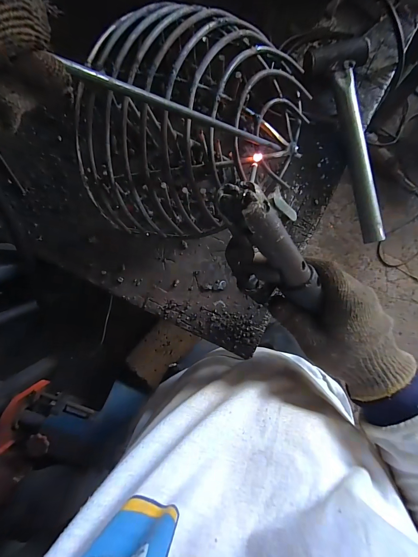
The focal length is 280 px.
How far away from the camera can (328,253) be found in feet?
4.07

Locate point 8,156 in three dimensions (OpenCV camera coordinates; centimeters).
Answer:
(-25.6, -15.6, 35.9)

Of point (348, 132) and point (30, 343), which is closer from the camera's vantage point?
point (348, 132)

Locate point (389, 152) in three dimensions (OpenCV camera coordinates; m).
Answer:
(0.730, -0.511, 1.140)

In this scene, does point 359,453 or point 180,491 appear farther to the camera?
point 359,453

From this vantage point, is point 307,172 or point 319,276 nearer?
point 319,276

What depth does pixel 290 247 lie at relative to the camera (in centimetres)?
22.6

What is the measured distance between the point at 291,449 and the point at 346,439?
7.2 centimetres

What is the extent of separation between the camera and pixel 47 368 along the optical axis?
1070 millimetres

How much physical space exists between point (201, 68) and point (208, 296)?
239 millimetres

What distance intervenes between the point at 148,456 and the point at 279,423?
0.12 m

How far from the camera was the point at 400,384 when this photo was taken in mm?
256

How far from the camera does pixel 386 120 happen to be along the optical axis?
3.962ft

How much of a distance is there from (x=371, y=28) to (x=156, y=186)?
33.4 cm

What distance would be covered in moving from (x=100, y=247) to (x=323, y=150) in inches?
12.31

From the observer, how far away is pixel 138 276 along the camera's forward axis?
1.208 ft

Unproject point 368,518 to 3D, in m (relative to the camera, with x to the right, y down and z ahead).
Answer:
(0.105, 0.158, 0.185)

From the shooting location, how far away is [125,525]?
178 mm

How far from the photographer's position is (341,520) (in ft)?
0.60

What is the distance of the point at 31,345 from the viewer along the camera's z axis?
1.18 m

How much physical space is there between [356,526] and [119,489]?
158 millimetres

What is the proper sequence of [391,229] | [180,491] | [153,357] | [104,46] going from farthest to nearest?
[391,229] → [153,357] → [104,46] → [180,491]

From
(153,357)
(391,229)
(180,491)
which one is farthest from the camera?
(391,229)
